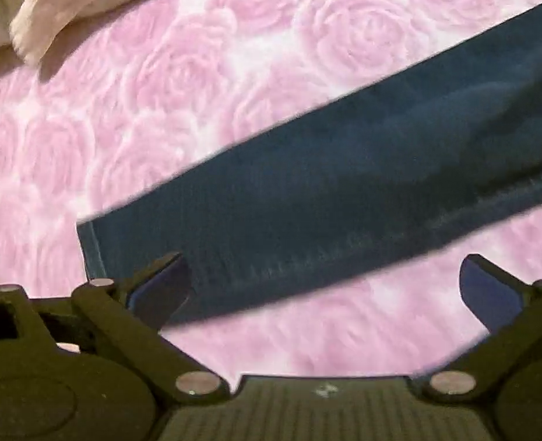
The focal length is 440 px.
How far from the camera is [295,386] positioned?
6.6cm

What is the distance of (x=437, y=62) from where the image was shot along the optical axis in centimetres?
33.9

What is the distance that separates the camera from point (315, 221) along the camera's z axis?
332 millimetres

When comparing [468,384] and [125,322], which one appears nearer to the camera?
[468,384]

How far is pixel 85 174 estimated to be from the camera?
1.430 feet

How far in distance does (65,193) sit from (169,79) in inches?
6.65

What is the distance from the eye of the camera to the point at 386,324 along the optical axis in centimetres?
30.4

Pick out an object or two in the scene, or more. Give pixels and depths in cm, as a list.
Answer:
- pink bedspread (338, 28): 38.7 cm

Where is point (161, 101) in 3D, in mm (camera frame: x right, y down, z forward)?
(-116, -120, 429)

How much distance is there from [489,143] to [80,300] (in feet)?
0.980

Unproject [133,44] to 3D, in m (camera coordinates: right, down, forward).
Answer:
(-0.168, -0.201, 0.463)

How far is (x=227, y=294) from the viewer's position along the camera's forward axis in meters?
0.347

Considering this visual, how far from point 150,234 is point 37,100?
285 mm

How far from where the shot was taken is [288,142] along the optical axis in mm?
362

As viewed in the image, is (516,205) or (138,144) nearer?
(516,205)

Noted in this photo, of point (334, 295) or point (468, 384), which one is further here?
point (334, 295)

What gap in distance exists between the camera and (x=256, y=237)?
347 mm

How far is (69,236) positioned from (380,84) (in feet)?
1.130
